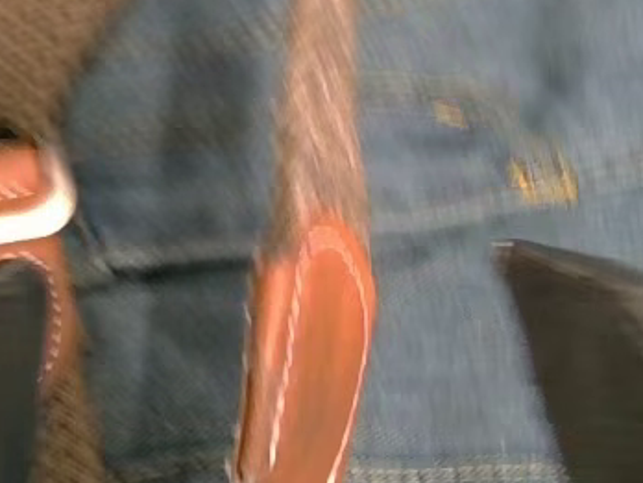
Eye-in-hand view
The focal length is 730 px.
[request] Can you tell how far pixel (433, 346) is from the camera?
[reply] 7.0 in
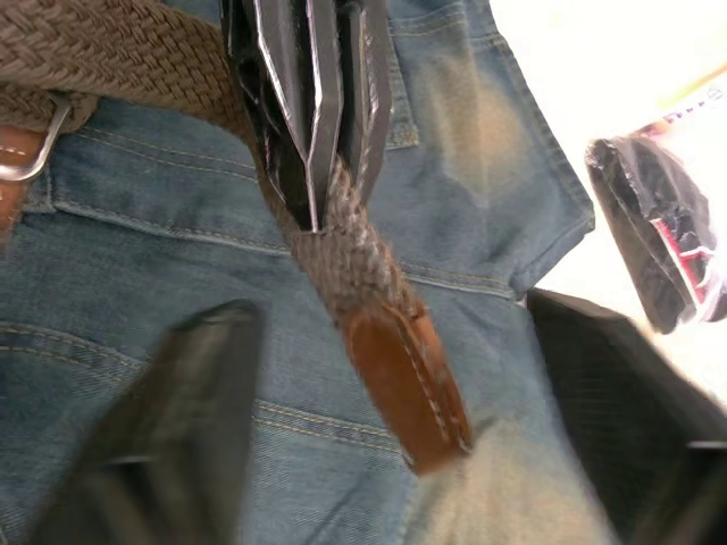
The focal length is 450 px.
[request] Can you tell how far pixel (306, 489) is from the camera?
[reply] 7.7 in
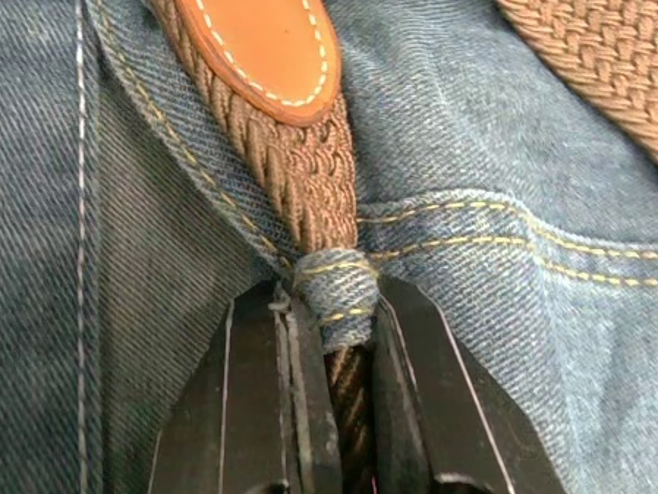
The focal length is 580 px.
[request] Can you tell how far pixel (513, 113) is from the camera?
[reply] 4.9 in
